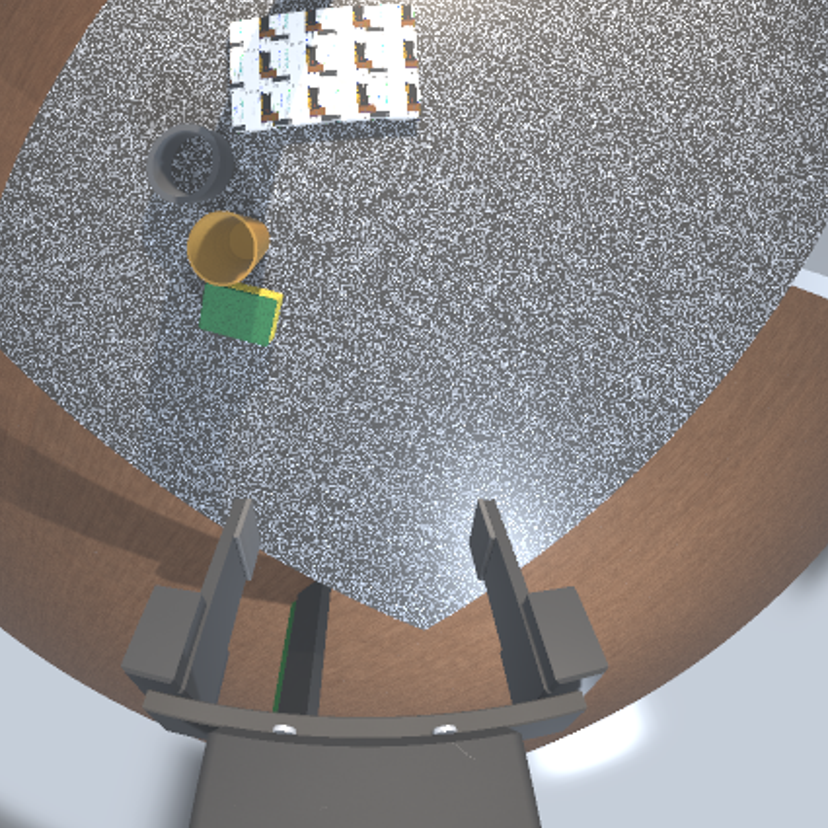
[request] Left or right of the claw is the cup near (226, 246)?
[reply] left
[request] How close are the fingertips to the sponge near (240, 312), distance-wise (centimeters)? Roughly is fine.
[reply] 38 cm
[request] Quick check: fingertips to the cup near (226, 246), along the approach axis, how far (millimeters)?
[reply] 374 mm
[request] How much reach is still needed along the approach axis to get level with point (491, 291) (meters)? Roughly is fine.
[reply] 0.38 m
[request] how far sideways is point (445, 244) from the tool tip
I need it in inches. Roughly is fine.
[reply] right: 4 in
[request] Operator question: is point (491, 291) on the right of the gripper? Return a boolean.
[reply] true
